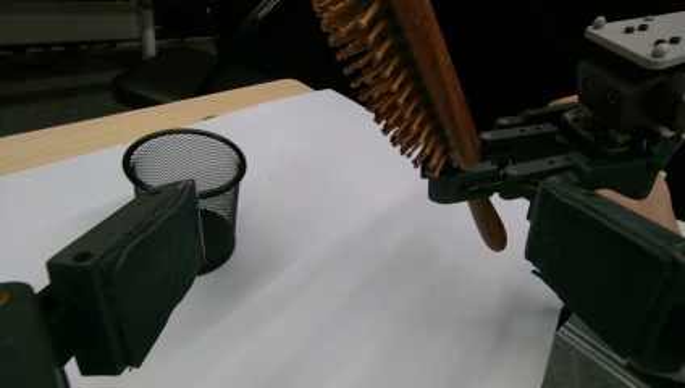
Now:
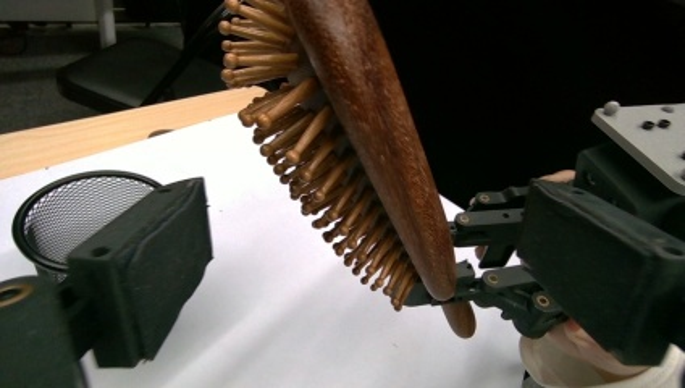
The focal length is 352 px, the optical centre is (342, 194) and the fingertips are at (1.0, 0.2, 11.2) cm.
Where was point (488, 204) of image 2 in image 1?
[507, 125]
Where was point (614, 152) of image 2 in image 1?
[605, 57]
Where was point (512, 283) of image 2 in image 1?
[530, 171]
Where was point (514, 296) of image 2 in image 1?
[532, 182]
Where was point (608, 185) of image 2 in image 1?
[602, 83]
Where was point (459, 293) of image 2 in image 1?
[486, 184]
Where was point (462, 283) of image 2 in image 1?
[488, 177]
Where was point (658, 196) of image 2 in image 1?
[641, 80]
